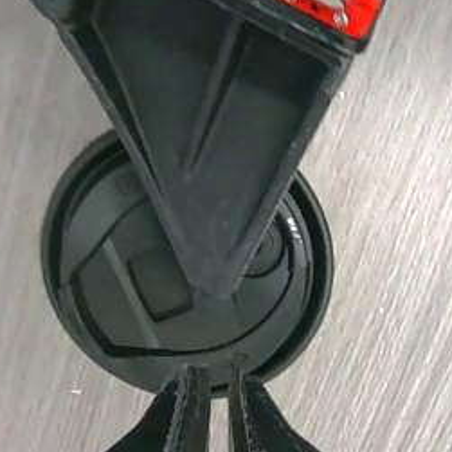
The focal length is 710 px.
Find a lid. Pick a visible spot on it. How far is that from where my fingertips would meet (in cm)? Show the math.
Where the fingertips would meet: pixel (216, 384), depth ≈ 14.9 cm
Lid: pixel (89, 267), depth ≈ 20.5 cm
Ahead = object depth − fingertip depth = 20.5 − 14.9 = 5.6 cm
Right of the fingertips ≈ -3.8 cm
Down from the fingertips ≈ -2.7 cm
Total distance = √(ahead² + right² + down²) = √(5.6² + (-3.8)² + (-2.7)²) = 7.3 cm
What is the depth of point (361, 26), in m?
0.12
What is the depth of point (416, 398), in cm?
32.0
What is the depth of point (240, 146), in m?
0.17
